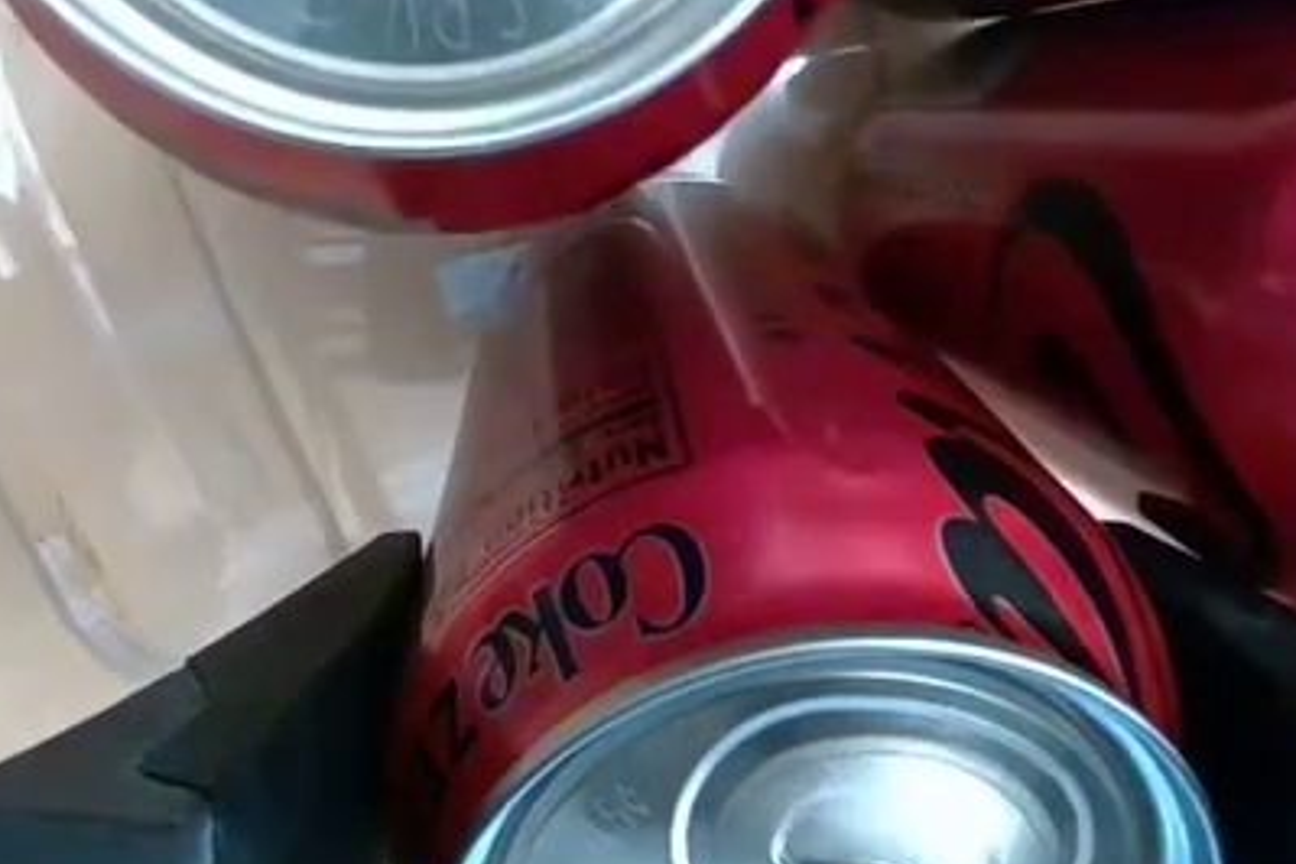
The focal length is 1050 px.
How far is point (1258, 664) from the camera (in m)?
0.074
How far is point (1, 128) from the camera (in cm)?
17.3
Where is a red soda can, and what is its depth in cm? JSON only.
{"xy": [781, 755], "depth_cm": 6.7}
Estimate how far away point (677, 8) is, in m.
0.063
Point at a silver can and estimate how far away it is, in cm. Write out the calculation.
Position in the image: (881, 807)
Edges: (492, 808), (1206, 808)
Size in the image = 1206 - 492 = 714 px
Real size ~ 4.6 cm
Distance from the camera = focal length * real size / size in the image = 1050 * 4.6 / 714 = 6.8 cm
